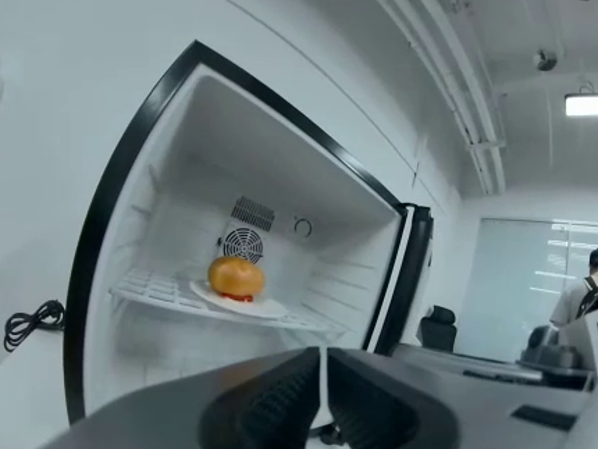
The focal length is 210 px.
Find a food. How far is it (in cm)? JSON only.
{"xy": [238, 280], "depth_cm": 28.2}
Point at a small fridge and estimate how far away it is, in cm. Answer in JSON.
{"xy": [217, 168], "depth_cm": 35.5}
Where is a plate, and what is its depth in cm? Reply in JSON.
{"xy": [266, 309], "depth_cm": 29.7}
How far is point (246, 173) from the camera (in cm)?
36.9
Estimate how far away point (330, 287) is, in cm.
43.9
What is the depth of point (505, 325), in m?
1.910
